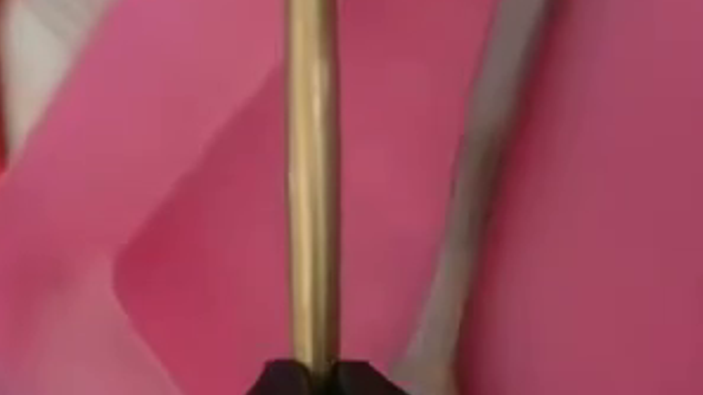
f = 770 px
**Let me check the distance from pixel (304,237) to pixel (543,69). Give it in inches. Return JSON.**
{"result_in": 4.0}

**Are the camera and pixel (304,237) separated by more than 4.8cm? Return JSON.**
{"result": true}

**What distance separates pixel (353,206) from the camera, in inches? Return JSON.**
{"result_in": 8.3}

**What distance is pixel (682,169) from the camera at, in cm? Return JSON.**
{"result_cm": 17.6}

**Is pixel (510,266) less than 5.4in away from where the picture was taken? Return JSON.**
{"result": false}

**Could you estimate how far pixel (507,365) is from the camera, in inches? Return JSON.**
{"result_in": 7.9}

